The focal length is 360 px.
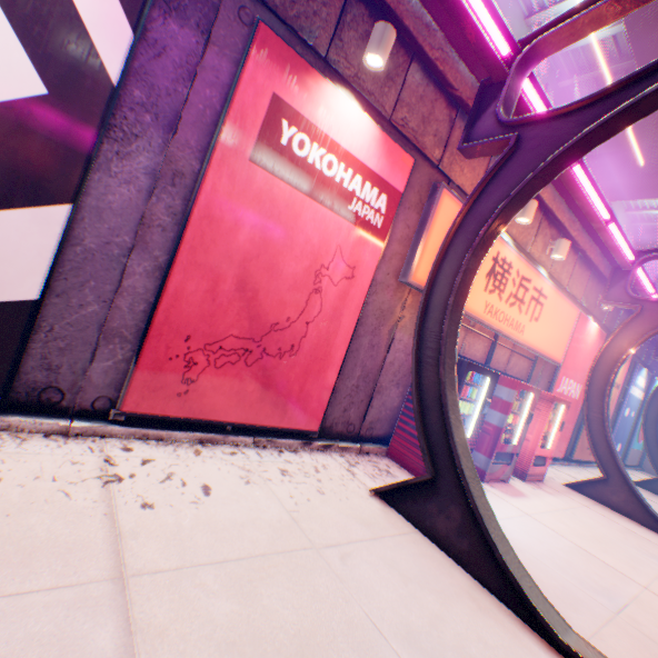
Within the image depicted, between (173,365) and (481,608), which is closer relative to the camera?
(481,608)

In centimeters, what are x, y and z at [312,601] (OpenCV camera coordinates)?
(-11, 190, 252)

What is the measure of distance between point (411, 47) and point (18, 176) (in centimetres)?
495

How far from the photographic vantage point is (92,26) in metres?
2.94

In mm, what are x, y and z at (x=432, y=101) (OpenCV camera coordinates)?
(1586, -3470, 5314)

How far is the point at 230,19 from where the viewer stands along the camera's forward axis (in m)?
3.60

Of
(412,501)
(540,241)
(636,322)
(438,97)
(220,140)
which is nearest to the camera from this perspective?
(220,140)

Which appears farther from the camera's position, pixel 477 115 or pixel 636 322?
pixel 636 322

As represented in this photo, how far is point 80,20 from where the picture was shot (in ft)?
9.48

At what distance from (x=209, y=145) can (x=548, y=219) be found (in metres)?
7.65

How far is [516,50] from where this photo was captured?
4.62 m

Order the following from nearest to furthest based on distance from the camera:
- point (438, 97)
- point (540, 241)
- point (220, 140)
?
1. point (220, 140)
2. point (438, 97)
3. point (540, 241)

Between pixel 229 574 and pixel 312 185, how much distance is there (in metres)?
3.98

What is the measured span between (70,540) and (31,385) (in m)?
1.72

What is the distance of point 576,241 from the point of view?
8.77 metres

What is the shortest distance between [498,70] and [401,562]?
5.92m

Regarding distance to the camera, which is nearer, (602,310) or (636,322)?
(636,322)

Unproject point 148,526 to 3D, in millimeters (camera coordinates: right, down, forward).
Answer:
(-1336, 1458, 2698)

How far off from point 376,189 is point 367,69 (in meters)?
1.49

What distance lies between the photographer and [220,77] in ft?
12.0

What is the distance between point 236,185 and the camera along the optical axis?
387cm

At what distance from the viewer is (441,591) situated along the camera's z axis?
10.2ft

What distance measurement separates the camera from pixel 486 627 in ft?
9.40
